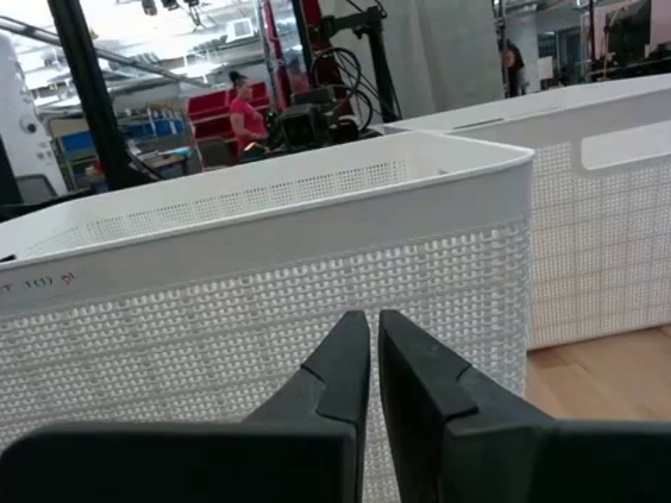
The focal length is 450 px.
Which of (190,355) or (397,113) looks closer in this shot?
(190,355)

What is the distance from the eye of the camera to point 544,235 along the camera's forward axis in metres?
0.386

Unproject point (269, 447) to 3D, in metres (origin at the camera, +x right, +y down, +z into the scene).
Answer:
(-0.005, 0.015, 0.034)

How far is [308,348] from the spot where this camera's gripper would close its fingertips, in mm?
86

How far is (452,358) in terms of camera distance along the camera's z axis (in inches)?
3.11

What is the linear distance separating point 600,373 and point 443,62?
205.5cm

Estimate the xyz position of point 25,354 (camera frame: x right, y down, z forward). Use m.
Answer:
(-0.127, 0.042, 0.180)

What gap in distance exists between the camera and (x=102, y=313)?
17.7cm

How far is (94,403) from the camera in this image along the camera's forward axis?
189 mm

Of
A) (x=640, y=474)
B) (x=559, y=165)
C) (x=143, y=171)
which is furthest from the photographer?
(x=143, y=171)

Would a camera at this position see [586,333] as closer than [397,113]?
Yes

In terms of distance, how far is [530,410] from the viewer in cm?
6.1

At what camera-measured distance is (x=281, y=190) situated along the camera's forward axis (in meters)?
0.445

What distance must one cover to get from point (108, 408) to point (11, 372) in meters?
0.041

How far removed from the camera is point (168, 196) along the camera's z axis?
1.449 feet

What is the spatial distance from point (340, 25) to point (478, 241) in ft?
4.735

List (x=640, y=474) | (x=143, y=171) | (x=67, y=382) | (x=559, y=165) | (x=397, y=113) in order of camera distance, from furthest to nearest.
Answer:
1. (x=397, y=113)
2. (x=143, y=171)
3. (x=559, y=165)
4. (x=67, y=382)
5. (x=640, y=474)

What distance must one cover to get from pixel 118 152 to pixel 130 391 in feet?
2.061

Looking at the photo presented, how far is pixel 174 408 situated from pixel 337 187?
29.6cm

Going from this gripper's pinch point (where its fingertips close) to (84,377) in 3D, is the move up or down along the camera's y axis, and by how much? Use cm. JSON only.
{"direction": "down", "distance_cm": 3.4}

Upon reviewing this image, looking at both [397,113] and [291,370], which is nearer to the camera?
[291,370]

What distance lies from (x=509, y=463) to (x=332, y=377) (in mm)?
32

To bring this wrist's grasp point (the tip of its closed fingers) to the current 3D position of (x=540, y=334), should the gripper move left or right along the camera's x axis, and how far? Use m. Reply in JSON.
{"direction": "right", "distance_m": 0.179}

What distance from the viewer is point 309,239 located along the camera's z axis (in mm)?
176

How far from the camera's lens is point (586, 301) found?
408 mm

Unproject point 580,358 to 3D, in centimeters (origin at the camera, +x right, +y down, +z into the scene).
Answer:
(21.5, 9.4, 40.0)

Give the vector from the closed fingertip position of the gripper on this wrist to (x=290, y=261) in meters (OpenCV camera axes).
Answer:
(-0.026, -0.015, 0.068)
